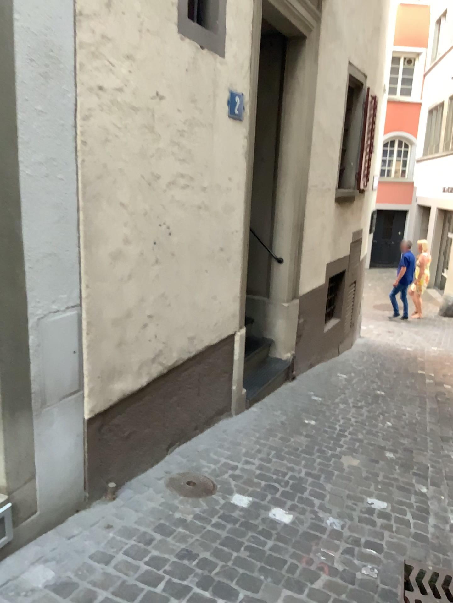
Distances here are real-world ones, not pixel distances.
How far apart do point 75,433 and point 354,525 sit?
1.44 metres

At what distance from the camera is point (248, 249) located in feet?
16.2

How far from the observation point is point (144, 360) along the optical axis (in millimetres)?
2717

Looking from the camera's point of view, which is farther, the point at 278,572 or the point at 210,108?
the point at 210,108

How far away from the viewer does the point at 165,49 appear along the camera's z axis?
2.48 metres

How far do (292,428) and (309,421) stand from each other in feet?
0.77

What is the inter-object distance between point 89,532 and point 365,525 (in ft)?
4.43

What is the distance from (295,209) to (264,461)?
2.57m

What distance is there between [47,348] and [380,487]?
208 cm

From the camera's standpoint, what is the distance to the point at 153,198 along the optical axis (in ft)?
8.49

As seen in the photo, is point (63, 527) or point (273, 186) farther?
point (273, 186)

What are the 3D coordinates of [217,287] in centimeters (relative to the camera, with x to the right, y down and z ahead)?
(-6, -5, 344)

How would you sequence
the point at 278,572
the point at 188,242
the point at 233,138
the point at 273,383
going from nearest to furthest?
the point at 278,572, the point at 188,242, the point at 233,138, the point at 273,383

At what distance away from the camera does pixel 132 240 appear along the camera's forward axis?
2.47 meters

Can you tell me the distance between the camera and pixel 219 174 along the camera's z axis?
3236 mm

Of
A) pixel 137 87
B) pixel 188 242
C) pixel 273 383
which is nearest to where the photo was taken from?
pixel 137 87

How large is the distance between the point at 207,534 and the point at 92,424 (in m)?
0.74

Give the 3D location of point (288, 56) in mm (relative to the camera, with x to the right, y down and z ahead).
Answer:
(572, -2191, 4633)

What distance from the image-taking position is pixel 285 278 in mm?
4988

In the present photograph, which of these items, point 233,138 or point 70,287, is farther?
point 233,138

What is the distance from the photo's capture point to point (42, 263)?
1.96 meters

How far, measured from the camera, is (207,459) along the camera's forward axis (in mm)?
2994

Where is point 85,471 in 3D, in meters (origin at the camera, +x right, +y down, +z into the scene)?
(-0.67, 0.84, 2.40)
